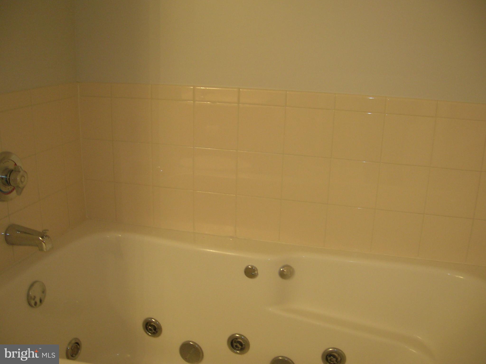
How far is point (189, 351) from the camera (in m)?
1.63
